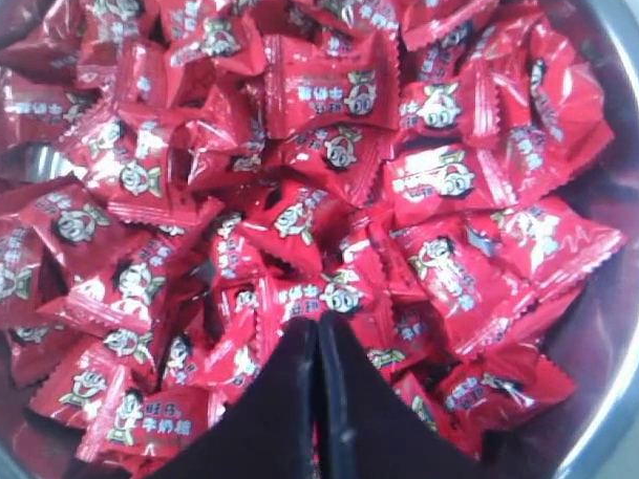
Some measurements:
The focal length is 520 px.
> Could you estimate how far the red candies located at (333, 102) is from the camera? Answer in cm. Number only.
15.9
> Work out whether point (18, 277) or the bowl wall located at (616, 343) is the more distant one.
point (18, 277)
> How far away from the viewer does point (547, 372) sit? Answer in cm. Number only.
15.5
